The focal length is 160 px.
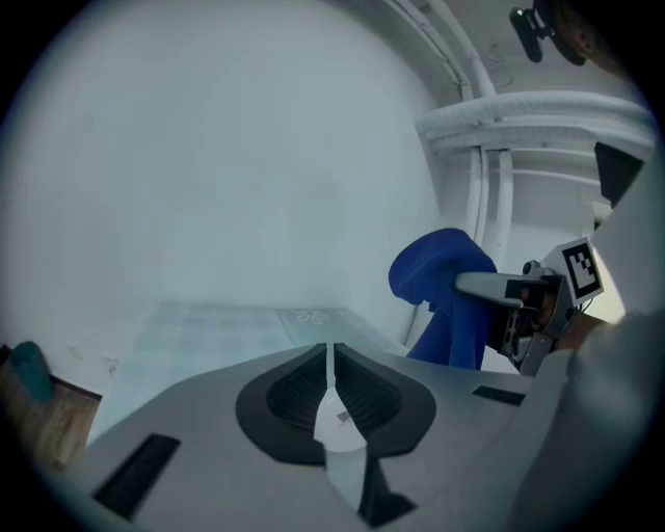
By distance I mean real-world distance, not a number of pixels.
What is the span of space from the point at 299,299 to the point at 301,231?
0.928ft

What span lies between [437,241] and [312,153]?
572 millimetres

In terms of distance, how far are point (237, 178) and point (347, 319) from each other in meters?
0.68

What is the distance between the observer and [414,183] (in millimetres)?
852

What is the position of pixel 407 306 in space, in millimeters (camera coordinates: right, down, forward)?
(578, 299, 1122)

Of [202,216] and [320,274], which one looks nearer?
[202,216]

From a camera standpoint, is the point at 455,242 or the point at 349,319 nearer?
the point at 455,242

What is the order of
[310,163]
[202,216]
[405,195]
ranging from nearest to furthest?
[202,216]
[310,163]
[405,195]

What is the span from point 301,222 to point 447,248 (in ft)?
1.67

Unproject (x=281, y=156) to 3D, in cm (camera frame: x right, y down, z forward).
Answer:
(-18.0, -38.9, 46.8)

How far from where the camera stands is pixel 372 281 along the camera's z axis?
844 mm

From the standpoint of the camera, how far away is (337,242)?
0.67 metres

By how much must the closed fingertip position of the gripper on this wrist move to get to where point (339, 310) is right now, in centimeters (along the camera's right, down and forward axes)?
(2.4, 15.5, 63.5)

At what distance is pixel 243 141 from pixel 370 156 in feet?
1.81

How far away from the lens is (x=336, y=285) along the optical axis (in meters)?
0.72

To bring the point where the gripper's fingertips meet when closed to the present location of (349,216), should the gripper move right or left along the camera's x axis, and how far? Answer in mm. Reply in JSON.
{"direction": "right", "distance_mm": 67}

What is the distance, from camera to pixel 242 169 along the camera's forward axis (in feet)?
1.38

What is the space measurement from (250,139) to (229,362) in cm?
64.5

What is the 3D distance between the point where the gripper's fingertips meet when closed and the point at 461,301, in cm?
13.5

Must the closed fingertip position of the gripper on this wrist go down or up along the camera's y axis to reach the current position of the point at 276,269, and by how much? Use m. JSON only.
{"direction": "up", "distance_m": 0.045}

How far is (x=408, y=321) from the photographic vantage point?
120.0cm

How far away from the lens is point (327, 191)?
59.2 cm

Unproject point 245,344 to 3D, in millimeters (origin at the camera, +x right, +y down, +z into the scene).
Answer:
(-223, 198, 349)

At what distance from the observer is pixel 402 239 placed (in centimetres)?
89.9

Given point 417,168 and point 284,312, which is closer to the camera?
point 284,312

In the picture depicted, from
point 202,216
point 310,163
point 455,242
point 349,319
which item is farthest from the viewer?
point 349,319

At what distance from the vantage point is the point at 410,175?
82.2cm
